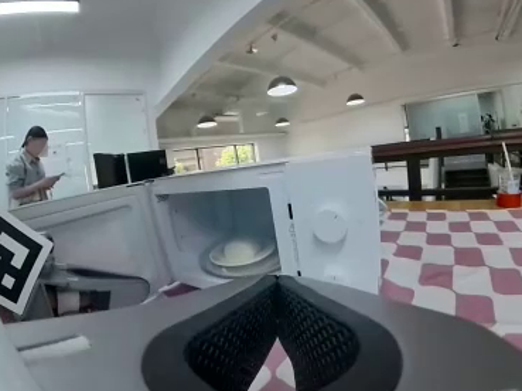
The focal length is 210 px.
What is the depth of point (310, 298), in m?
0.08
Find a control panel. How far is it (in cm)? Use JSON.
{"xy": [328, 218], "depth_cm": 21.7}
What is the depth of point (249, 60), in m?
3.93
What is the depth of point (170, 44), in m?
2.34
